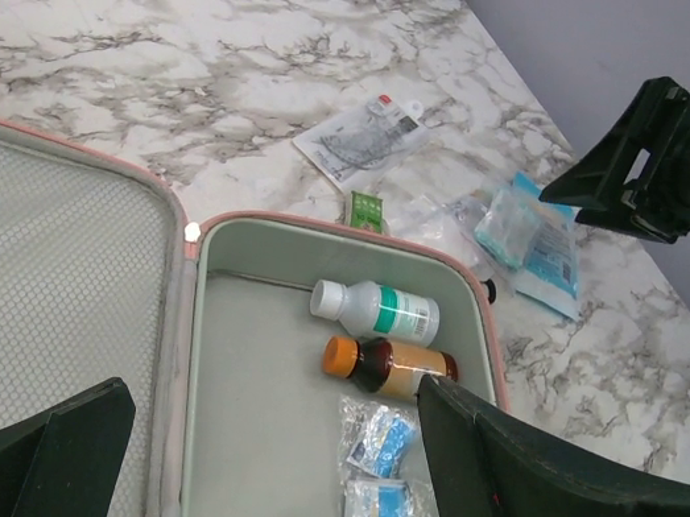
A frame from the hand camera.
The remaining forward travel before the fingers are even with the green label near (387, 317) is 17.9 cm.
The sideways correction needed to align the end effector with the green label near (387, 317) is 7.7 cm to the right.
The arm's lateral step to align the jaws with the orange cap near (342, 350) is 4.0 cm to the right.
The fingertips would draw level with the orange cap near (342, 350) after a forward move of 14.8 cm.
